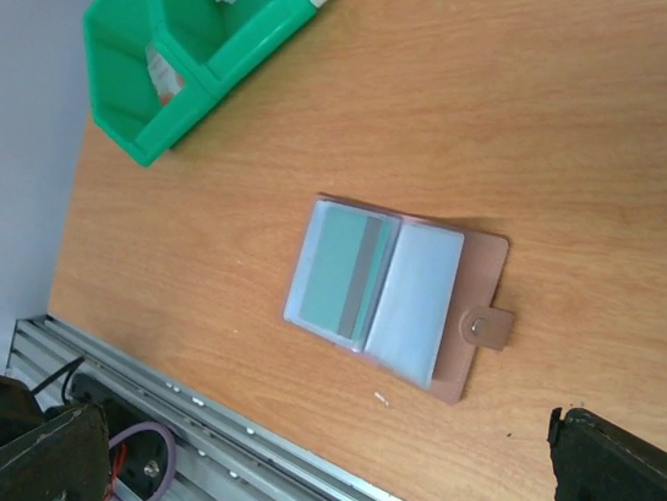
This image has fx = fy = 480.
[request] Quick one: depth of the spot at pixel (193, 10)? In centimetres, please.
[reply] about 44.6 cm
[request] When you look at this photo, can you tell me which of the two, the spot at pixel (317, 205) or the spot at pixel (462, 288), is positioned farther away from the camera that took it?
[reply] the spot at pixel (317, 205)
[request] Pick the nearer of the spot at pixel (233, 390) and the sleeved green credit card near (346, 281).
[reply] the sleeved green credit card near (346, 281)
[request] Find the distance between the spot at pixel (460, 185) and the camera. In centimetres, please.
[reply] about 31.0 cm
[request] Looking at this photo, is the spot at pixel (626, 321) or the spot at pixel (365, 114) farther from where the picture was taken?
[reply] the spot at pixel (365, 114)
